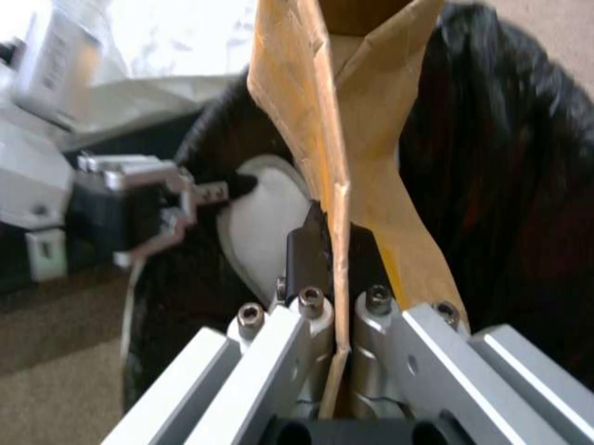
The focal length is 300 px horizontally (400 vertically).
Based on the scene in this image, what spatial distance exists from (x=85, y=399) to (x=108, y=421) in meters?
0.06

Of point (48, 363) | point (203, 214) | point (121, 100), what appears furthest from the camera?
point (48, 363)

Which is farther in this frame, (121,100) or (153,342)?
(121,100)

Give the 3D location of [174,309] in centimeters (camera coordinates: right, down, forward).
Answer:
(-8.5, 4.4, 20.5)

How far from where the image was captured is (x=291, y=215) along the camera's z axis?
0.832ft

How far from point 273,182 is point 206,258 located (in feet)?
0.23

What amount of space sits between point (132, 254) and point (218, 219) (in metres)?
0.09

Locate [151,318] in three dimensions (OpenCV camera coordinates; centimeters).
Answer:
(-9.3, 4.5, 19.0)

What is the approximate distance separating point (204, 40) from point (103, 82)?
10.6 centimetres

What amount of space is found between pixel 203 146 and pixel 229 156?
0.02m

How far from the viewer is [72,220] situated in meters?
0.16

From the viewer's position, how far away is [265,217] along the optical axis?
0.25 m

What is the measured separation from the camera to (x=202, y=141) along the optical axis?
0.21 meters

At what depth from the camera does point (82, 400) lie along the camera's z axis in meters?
0.54

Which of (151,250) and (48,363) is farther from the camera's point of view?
(48,363)

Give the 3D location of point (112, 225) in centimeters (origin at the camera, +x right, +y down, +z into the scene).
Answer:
(-9.4, 0.0, 15.2)

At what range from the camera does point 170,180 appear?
17.4cm

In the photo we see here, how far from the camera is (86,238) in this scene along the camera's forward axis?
0.529ft

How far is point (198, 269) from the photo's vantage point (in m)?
0.23

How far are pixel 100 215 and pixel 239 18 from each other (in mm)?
198

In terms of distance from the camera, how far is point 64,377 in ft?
1.86

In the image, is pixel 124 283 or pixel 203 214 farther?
pixel 124 283

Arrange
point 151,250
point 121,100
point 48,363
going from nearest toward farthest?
point 151,250, point 121,100, point 48,363
